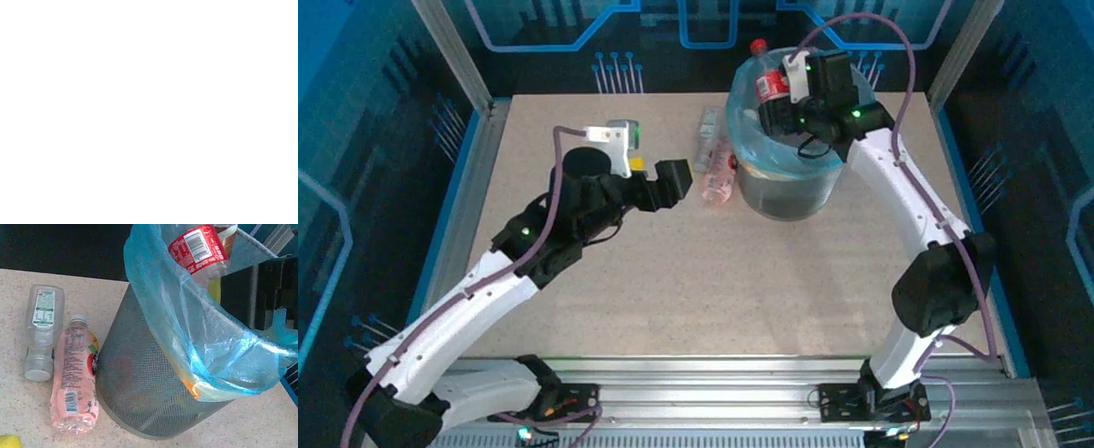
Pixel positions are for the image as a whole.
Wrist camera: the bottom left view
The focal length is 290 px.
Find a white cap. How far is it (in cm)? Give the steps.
Position in the image: (38, 371)
Edge pixels: (24, 369), (52, 369)
Size in pixels = 52 - 24 = 28 px
Real size ≈ 4.0 cm
Distance = focal length · real size / size in pixels = 290 · 4.0 / 28 = 41.4 cm
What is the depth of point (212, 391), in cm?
29.0
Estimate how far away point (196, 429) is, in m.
0.53
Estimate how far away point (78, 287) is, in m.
0.63
